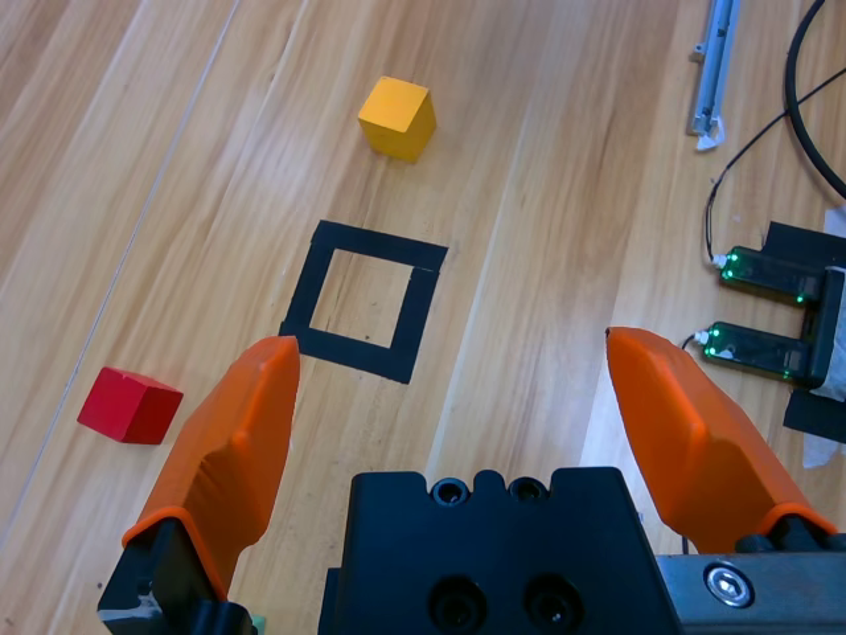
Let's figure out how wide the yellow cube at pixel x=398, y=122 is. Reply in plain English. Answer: Looks like 2.1 inches.
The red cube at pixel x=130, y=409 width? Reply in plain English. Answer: Probably around 2.1 inches.
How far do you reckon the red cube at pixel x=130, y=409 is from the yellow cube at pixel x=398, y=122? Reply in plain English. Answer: Straight line: 10.4 inches.
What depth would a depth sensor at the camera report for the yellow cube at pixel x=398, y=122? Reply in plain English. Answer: It's roughly 14.2 inches from the lens.
